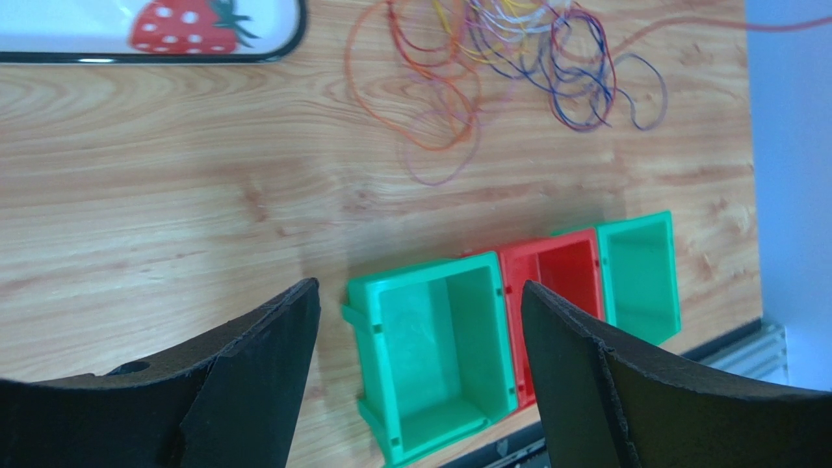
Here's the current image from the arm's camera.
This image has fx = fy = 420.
### Which way should the end effector shift to line up with the red plastic bin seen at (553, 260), left or right?
right

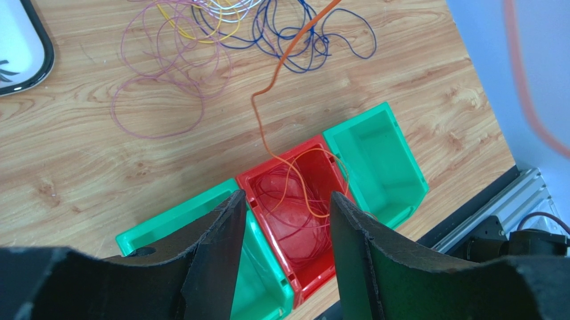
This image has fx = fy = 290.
### Which way should the end effector shift to line up with the green bin seen at (365, 140), left or right?
right

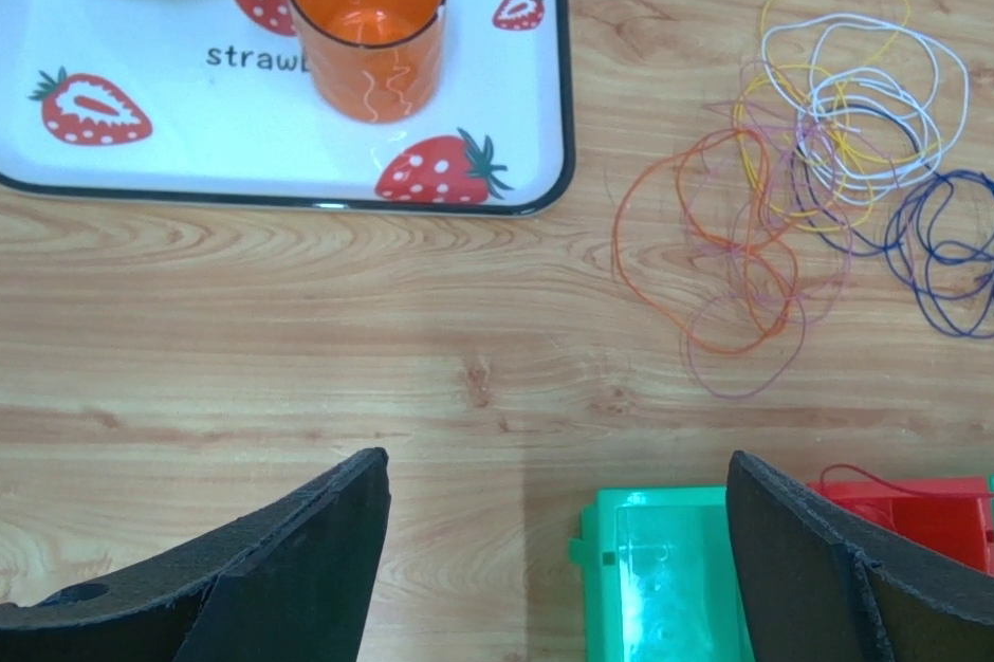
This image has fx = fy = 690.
### Which way should the end effector shift to line up with the red plastic bin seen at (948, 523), left or right?
right

